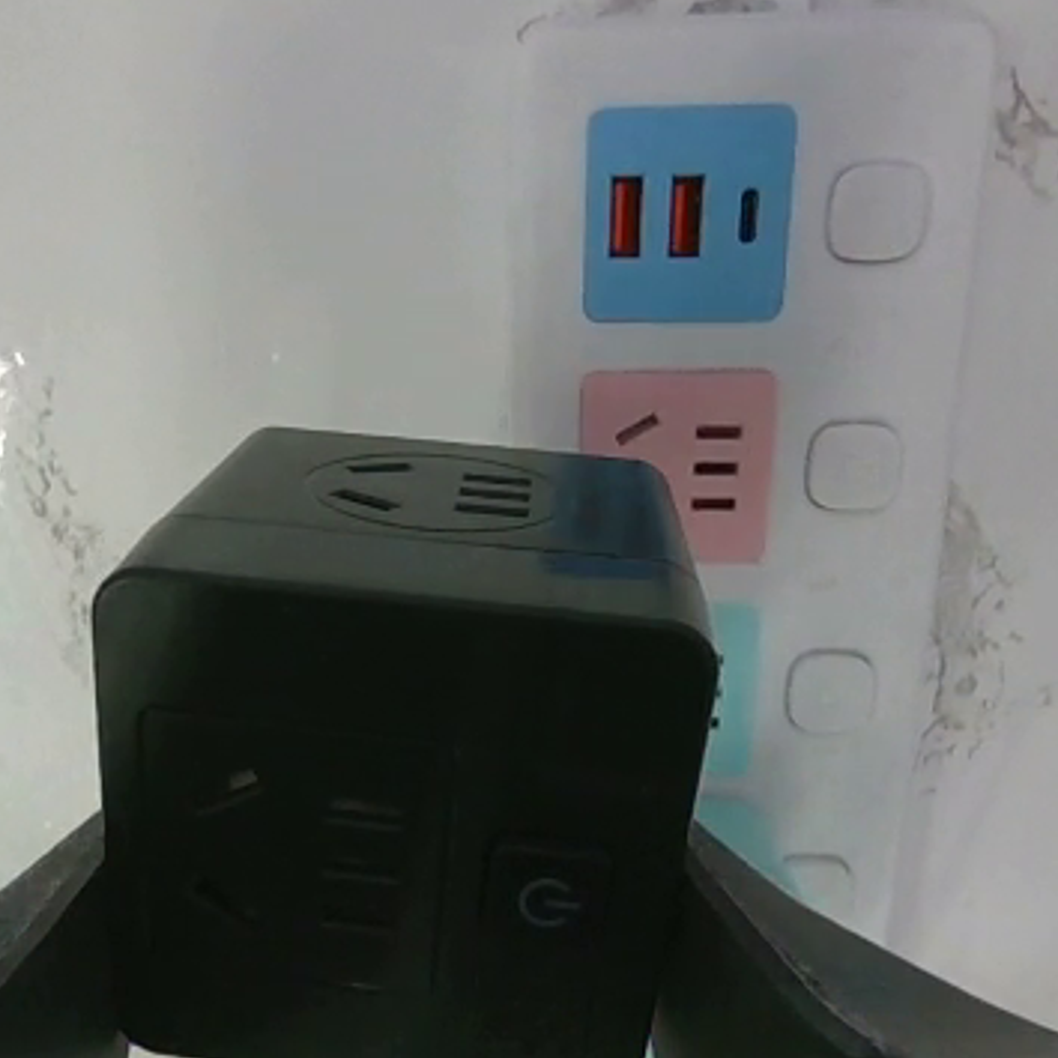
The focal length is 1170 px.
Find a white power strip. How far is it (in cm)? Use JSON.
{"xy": [748, 189], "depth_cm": 19.3}
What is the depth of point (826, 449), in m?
0.204
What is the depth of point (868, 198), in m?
0.193
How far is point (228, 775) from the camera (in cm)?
11.3
